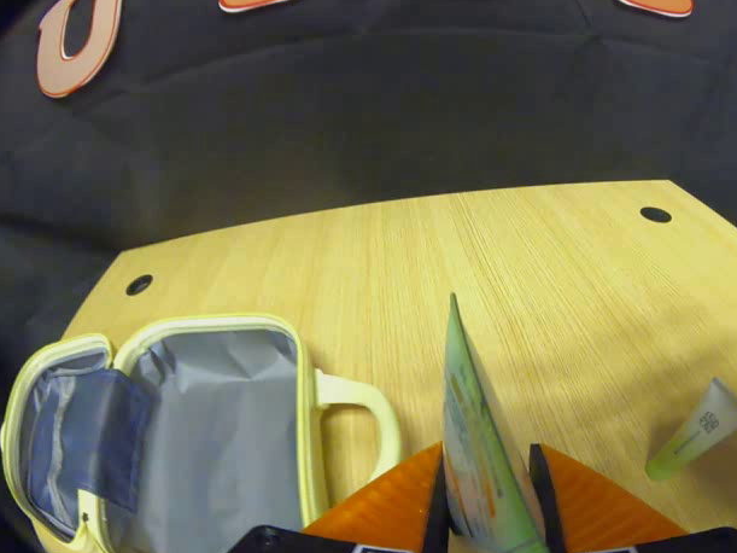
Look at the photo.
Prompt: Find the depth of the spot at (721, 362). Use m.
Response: 0.257 m

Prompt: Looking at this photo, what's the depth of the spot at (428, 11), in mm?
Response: 407 mm

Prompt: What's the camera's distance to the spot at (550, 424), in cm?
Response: 27.3 cm

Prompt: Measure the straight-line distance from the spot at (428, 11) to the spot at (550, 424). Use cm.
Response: 57.3 cm

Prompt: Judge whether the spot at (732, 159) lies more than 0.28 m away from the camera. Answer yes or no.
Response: Yes

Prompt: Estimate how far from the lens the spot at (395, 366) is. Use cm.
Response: 36.7 cm

